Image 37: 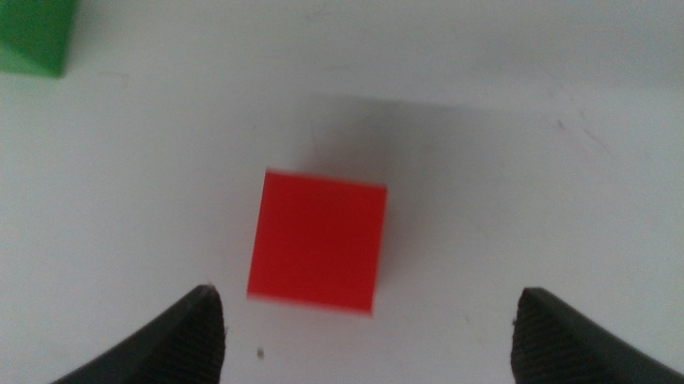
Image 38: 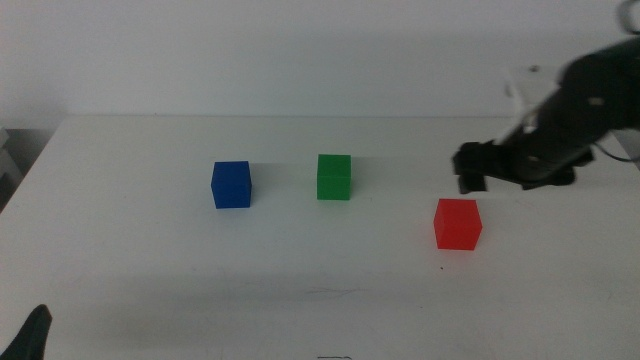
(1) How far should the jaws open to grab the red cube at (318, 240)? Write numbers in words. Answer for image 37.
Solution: forty-nine millimetres
